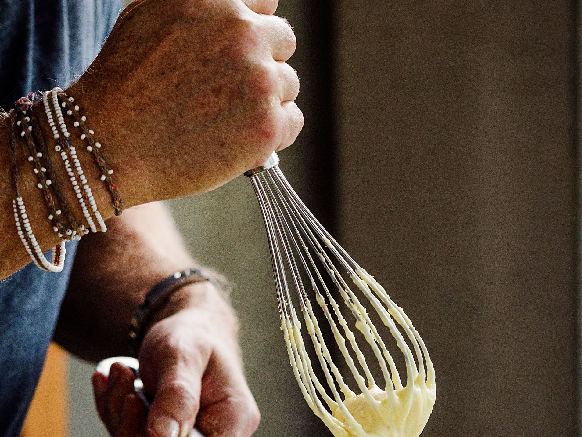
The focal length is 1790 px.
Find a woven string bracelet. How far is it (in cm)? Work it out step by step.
Pixel: (24, 217)
Endpoints: (7, 114), (45, 268)
Apparent size = sqrt((45 - 7)**2 + (268 - 114)**2) = 159 px
Real size ~ 7.2 cm
Distance from the camera = focal length * real size / apparent size = 1790 * 7.2 / 159 = 81.1 cm
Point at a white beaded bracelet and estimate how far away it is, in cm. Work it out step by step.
Pixel: (71, 162)
Endpoints: (44, 91), (97, 231)
Apparent size = sqrt((97 - 44)**2 + (231 - 91)**2) = 150 px
Real size ~ 6.6 cm
Distance from the camera = focal length * real size / apparent size = 1790 * 6.6 / 150 = 78.8 cm
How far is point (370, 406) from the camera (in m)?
0.85
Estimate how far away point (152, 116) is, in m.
0.80
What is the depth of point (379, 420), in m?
0.84
